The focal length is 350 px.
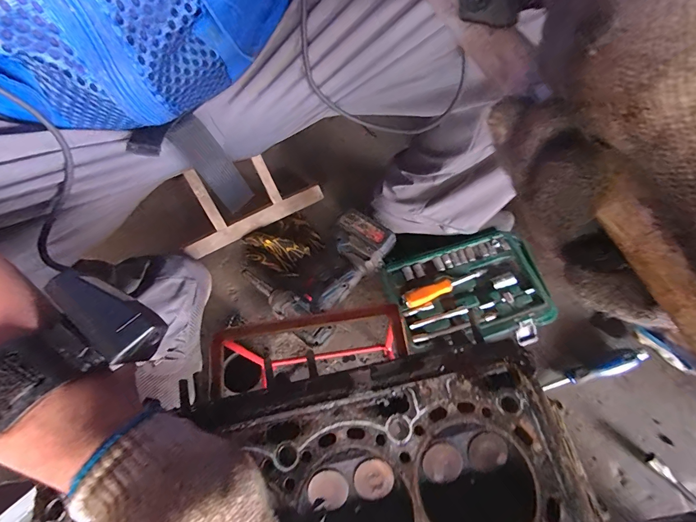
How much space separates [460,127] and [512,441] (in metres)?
0.32

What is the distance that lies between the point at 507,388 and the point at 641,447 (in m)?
0.44

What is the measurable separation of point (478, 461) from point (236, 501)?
0.15 metres

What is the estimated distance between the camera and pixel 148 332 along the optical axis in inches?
8.14

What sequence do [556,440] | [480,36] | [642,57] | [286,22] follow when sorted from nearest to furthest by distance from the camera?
[642,57] → [480,36] → [556,440] → [286,22]

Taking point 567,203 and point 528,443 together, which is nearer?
point 567,203

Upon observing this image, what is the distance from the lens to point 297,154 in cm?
78.5

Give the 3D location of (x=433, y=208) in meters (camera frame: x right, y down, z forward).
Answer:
(0.134, -0.081, 0.549)

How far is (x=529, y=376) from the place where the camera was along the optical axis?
0.777ft

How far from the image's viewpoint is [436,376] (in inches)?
9.53

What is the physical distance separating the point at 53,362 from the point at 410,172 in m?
0.44

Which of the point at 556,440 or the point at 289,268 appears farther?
the point at 289,268

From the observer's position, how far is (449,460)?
225 millimetres

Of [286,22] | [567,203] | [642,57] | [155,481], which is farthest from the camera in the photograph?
[286,22]

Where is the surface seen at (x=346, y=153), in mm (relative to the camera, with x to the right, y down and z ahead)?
(-2, -235, 766)

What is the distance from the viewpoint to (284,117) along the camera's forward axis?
364mm

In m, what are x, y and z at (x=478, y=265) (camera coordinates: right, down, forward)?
(0.220, 0.007, 0.596)

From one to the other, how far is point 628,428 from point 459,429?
18.12 inches

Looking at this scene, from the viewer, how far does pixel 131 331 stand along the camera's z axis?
20.5 cm

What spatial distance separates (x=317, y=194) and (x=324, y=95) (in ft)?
1.19

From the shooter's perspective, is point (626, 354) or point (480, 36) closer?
point (480, 36)

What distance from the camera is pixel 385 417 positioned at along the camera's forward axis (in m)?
0.23

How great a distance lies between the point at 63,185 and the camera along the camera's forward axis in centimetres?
29.0
